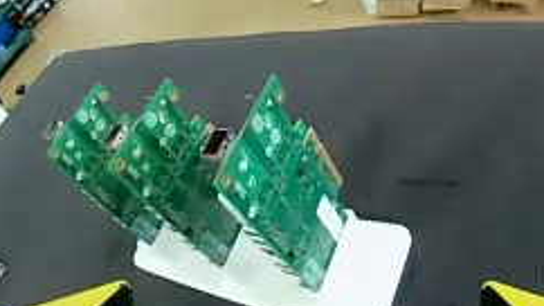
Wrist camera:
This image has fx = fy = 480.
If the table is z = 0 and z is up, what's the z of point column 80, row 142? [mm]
131
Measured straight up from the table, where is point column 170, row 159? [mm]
114
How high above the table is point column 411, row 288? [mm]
0
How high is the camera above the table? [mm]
272
